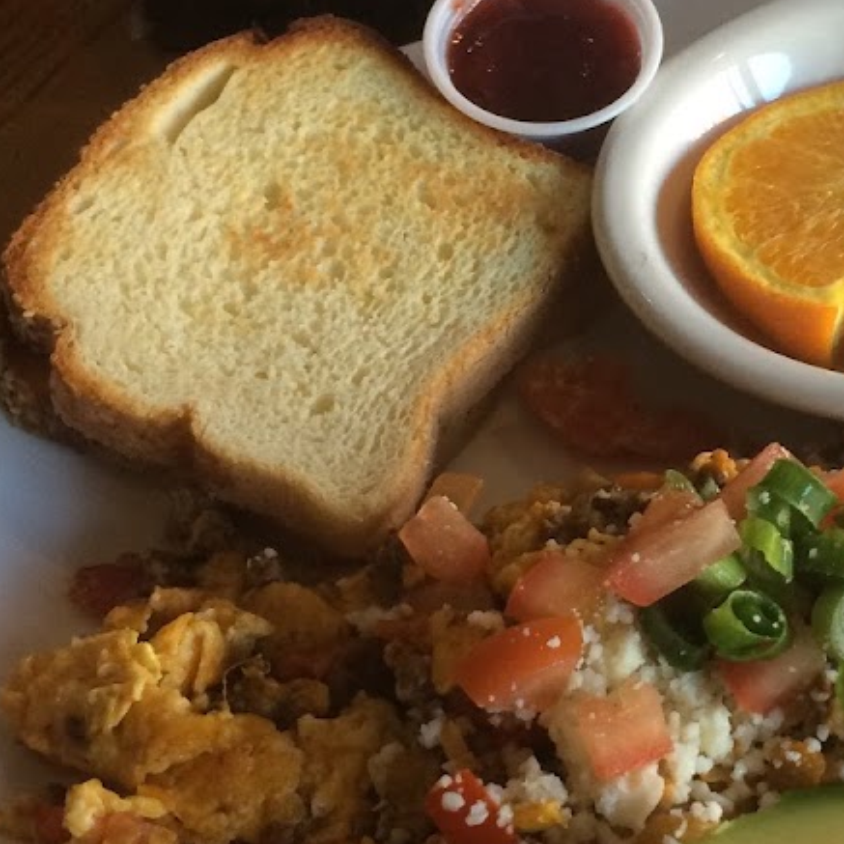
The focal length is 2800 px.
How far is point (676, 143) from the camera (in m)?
0.493
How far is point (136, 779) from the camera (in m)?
0.402
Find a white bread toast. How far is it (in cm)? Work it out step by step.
Pixel: (290, 275)
Edge pixels: (12, 335), (586, 211)
Size in pixels = √((586 − 12)² + (335 − 211)²) = 587 px
Physical size ≈ 10.3 cm
Depth = focal length × physical size / size in pixels = 2800 × 10.3 / 587 = 49.1 cm
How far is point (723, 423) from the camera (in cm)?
47.4
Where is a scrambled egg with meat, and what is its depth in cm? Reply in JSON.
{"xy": [524, 817], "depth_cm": 39.2}
